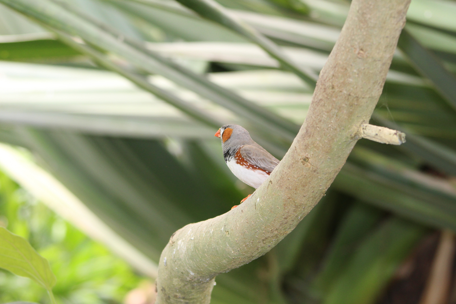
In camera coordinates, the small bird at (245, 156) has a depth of 47.6 cm.
